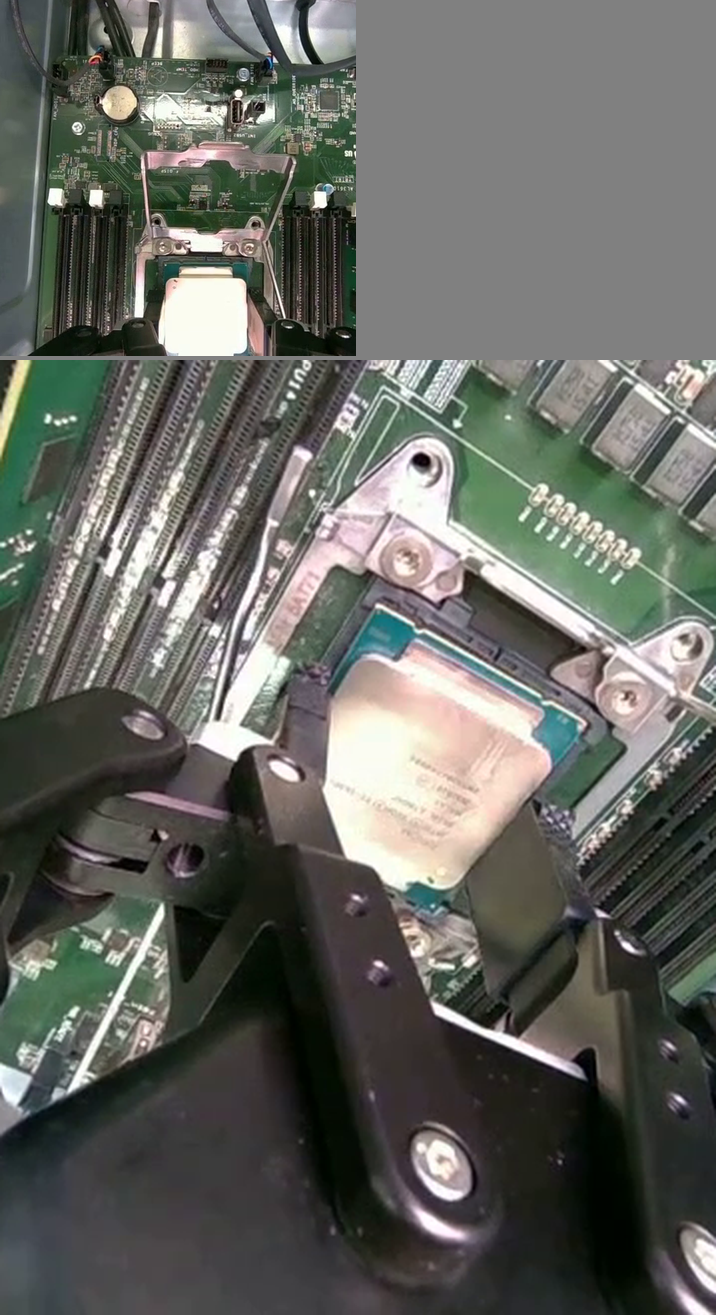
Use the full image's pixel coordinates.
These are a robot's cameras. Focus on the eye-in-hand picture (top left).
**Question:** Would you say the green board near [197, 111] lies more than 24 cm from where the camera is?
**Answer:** no

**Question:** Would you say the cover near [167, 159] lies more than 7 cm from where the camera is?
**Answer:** yes

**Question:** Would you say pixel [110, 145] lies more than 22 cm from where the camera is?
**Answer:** no

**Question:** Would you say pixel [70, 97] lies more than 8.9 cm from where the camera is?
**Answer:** yes

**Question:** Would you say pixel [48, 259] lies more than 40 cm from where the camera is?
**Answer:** no

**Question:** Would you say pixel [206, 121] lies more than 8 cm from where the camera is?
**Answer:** yes

